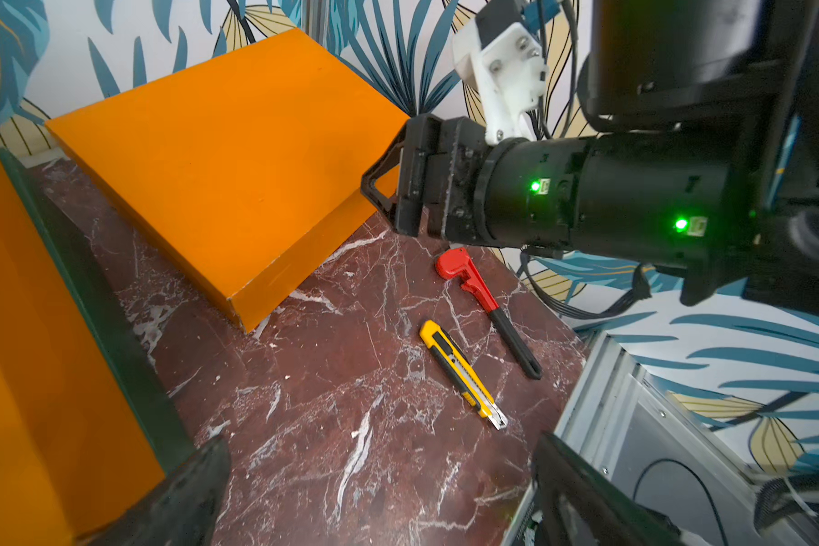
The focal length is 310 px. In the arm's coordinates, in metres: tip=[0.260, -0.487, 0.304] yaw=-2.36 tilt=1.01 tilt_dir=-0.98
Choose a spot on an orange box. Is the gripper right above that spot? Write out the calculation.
Orange box: pixel (229, 154)
Spot straight below the gripper: (306, 452)
Error right in the image ≈ -0.123 m
Error up in the image ≈ 0.265 m
Image right, in the arm's axes = (cos(yaw), sin(yaw)) = (cos(-2.36), sin(-2.36)) = (-0.710, -0.704)
Image up, in the arm's axes = (-sin(yaw), cos(yaw)) = (0.704, -0.710)
Move = error right × image right + error up × image up = -0.123 × (-0.710, -0.704) + 0.265 × (0.704, -0.710) = (0.274, -0.102) m
Goal = tip + move = (0.260, -0.487) + (0.274, -0.102) = (0.534, -0.589) m
Distance to move = √(0.274² + (-0.102)²) = 0.292 m
Lined up (within 0.02 m)? 0.292 ≥ 0.02, so no
